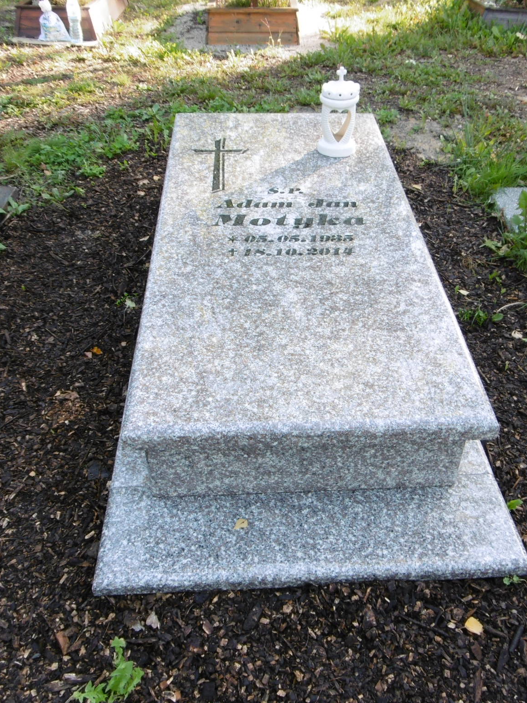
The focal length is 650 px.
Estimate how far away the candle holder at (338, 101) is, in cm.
229.6
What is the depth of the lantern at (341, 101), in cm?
229.6
